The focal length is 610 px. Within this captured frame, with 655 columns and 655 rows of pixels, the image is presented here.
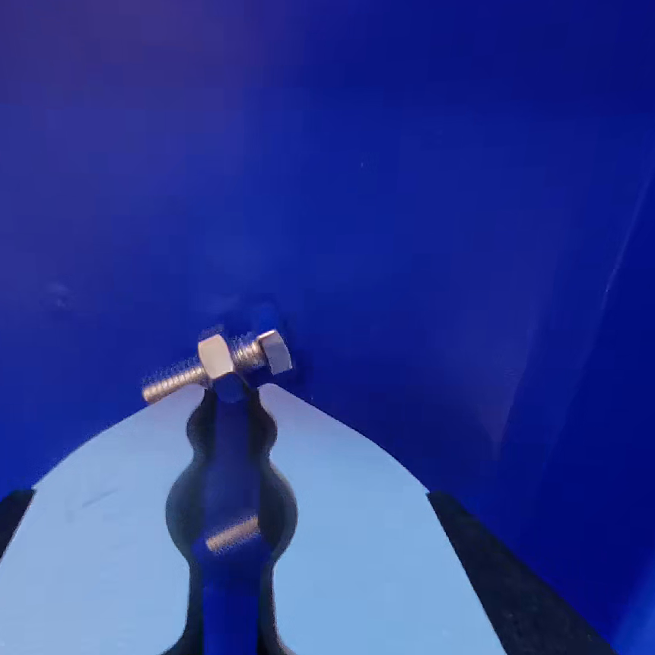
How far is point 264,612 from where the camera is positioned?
71 millimetres

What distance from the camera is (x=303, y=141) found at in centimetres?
14.2

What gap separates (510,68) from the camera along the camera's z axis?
13.8 centimetres

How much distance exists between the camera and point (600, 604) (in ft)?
0.428

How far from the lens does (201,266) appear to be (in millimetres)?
151

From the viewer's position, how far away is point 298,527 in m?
0.085

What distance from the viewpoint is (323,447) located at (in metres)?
0.105
